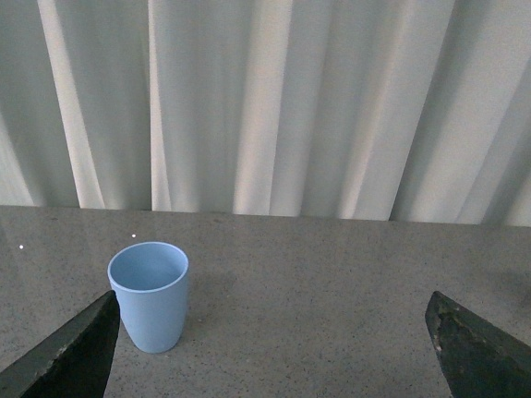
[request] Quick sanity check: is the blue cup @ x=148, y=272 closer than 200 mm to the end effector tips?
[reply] nope
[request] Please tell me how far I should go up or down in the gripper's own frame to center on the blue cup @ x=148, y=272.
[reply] down: 182 mm
